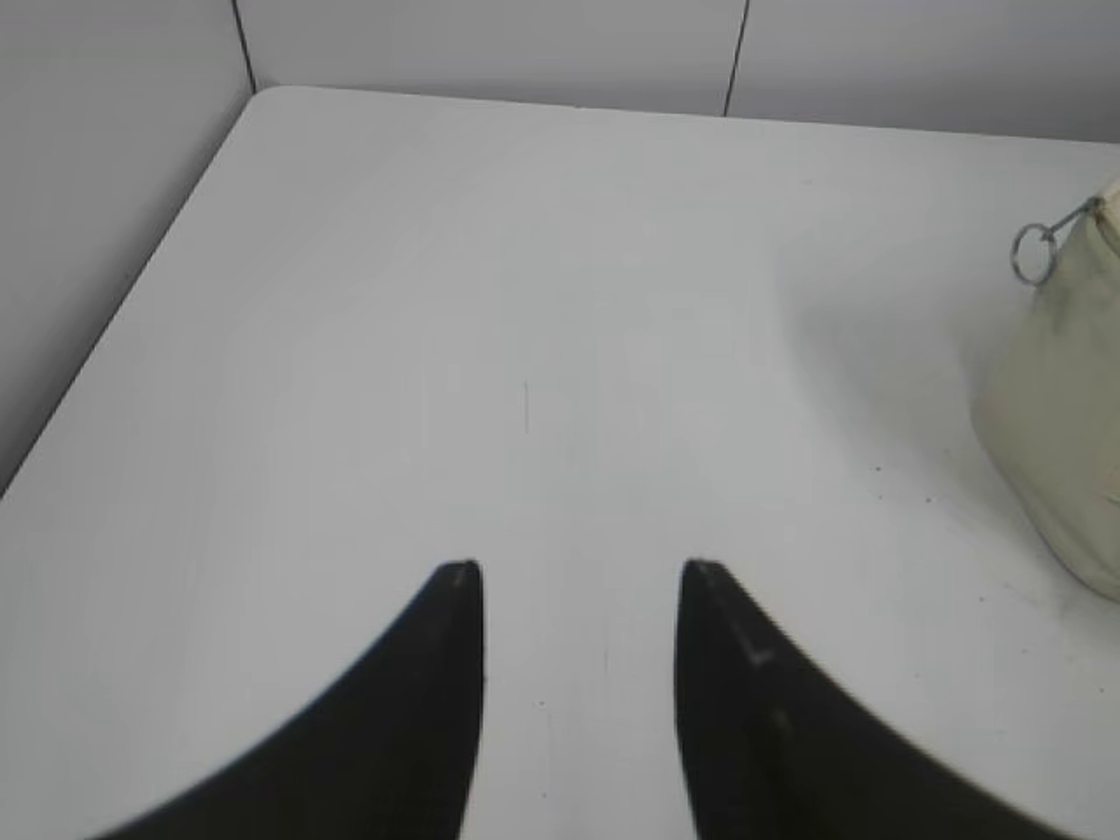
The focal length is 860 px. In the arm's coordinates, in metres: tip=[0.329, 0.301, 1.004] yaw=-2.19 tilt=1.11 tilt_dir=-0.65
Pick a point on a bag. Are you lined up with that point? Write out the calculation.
Bag: pixel (1047, 406)
Where the gripper would land if it went straight down: below the picture
Gap right in the picture ≈ 0.242 m
Gap up in the picture ≈ 0.227 m
Picture right, in the arm's axes = (cos(yaw), sin(yaw)) = (cos(-2.19), sin(-2.19)) = (-0.580, -0.814)
Picture up, in the arm's axes = (-sin(yaw), cos(yaw)) = (0.814, -0.580)
Move = gap right × picture right + gap up × picture up = 0.242 × (-0.580, -0.814) + 0.227 × (0.814, -0.580) = (0.044, -0.329) m
New position = tip + move = (0.329, 0.301) + (0.044, -0.329) = (0.373, -0.028) m
Length of the move = √(0.044² + (-0.329)²) = 0.332 m
Lined up (within 0.02 m)? 0.332 ≥ 0.02, so no
